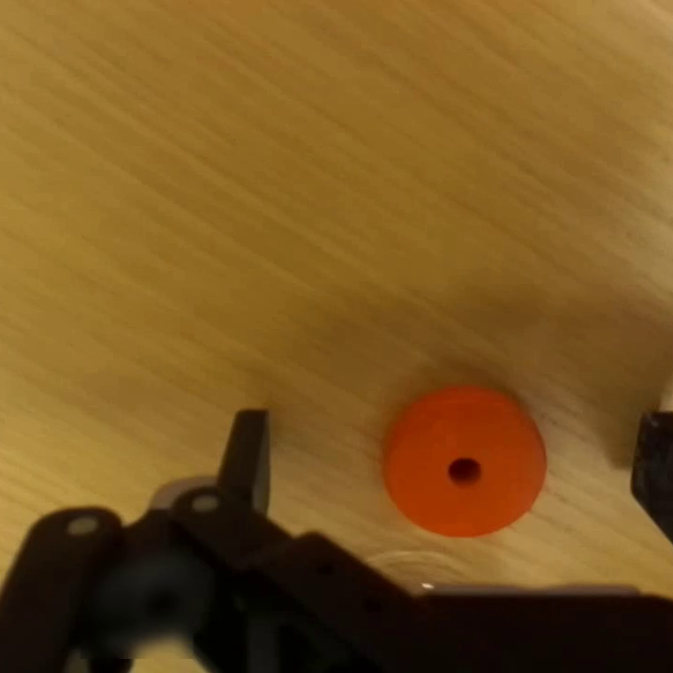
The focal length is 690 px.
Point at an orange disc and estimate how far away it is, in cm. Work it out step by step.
Pixel: (465, 456)
Edge pixels: (383, 461), (545, 461)
Size in pixels = 545 - 383 = 162 px
Real size ≈ 3.6 cm
Depth = focal length · real size / size in pixels = 690 · 3.6 / 162 = 15.3 cm
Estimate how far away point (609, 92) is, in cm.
13.3
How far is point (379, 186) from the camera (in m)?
0.141
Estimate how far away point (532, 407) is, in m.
0.159
